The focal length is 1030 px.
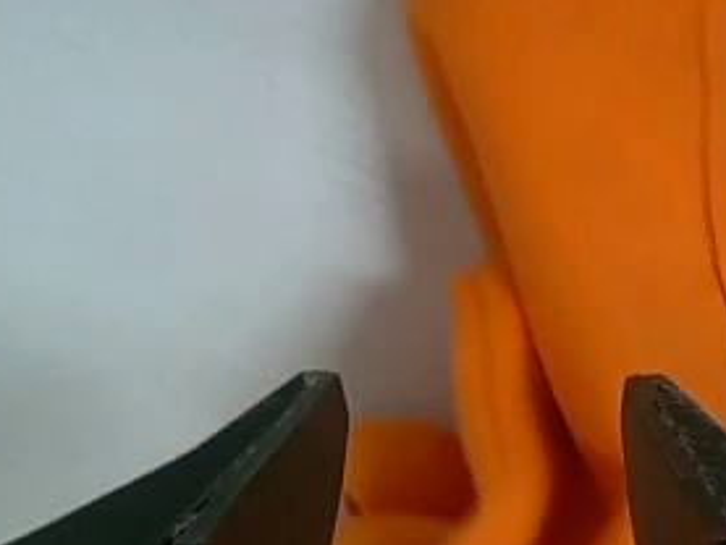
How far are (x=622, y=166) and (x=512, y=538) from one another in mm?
107

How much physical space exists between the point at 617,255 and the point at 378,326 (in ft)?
0.228

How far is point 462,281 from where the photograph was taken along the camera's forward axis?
0.265 metres

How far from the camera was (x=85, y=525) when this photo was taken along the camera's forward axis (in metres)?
0.095

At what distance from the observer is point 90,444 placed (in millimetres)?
279

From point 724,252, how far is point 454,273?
8.2cm

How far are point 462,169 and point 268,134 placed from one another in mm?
53

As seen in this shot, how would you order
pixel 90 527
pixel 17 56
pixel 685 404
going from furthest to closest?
pixel 17 56 > pixel 685 404 > pixel 90 527

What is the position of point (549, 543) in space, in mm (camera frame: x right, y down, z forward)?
(47, 68, 253)

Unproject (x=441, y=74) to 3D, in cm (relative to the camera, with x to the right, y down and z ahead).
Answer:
(2.1, -5.2, 27.3)

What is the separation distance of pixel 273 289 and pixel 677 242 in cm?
11.5

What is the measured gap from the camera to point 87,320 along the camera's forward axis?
0.915 feet

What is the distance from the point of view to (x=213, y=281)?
0.931 ft

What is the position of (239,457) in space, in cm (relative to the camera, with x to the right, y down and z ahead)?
(-1.3, 1.9, 11.0)

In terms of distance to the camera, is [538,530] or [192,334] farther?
[192,334]

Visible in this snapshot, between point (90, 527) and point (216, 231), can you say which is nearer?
point (90, 527)

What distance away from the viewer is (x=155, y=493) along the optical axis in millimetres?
101

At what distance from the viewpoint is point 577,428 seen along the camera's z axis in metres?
0.252

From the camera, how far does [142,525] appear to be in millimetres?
93

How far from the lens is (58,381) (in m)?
0.278

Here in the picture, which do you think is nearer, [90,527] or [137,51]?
[90,527]

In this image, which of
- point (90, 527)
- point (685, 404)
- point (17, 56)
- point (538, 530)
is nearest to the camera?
point (90, 527)

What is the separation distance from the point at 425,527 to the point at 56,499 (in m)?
0.097
